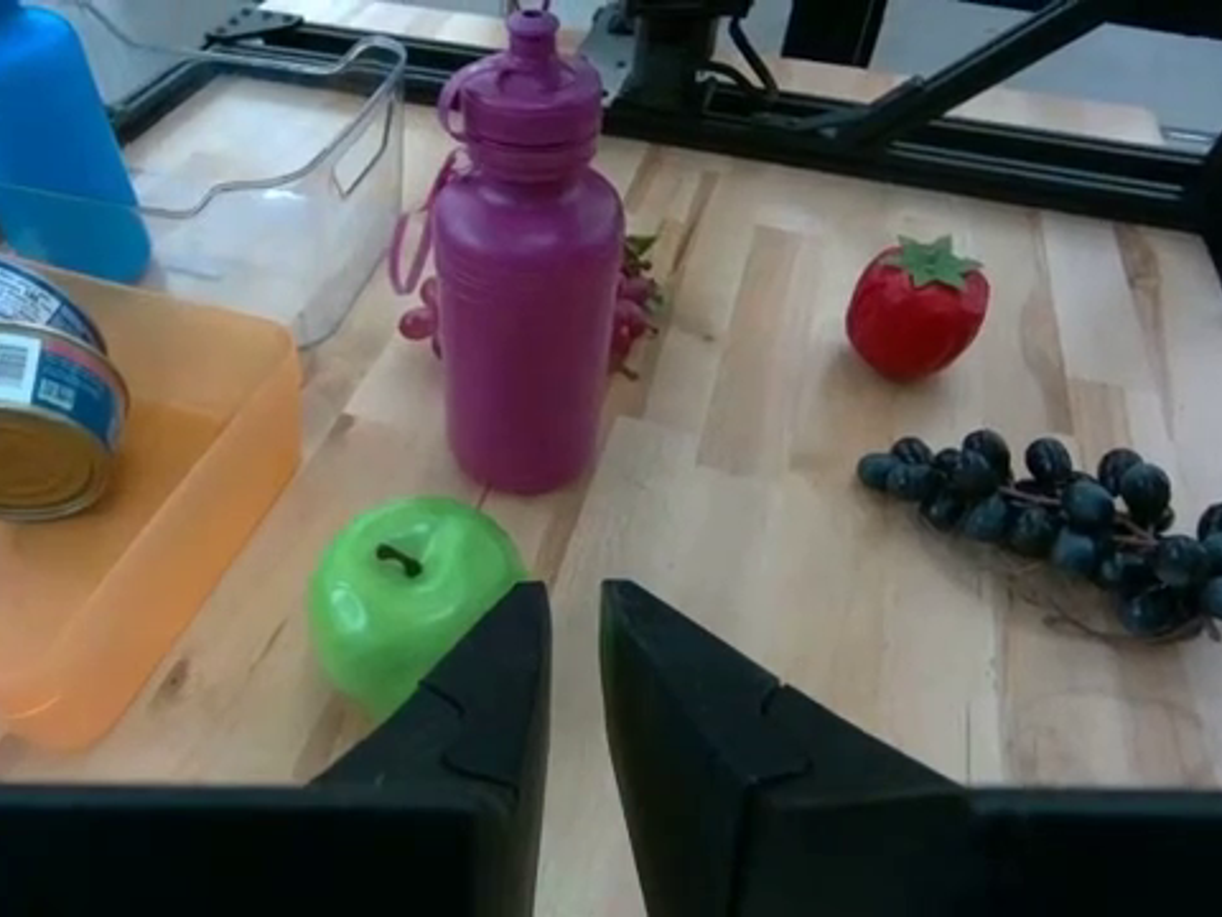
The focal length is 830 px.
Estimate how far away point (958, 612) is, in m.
0.34
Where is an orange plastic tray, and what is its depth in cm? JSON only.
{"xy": [24, 615], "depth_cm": 34.1}
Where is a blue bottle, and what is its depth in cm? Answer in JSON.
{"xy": [1, 59], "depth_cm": 37.9}
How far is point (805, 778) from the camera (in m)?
0.06
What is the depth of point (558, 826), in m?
0.29
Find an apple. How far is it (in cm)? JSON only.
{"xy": [421, 564], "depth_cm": 27.9}
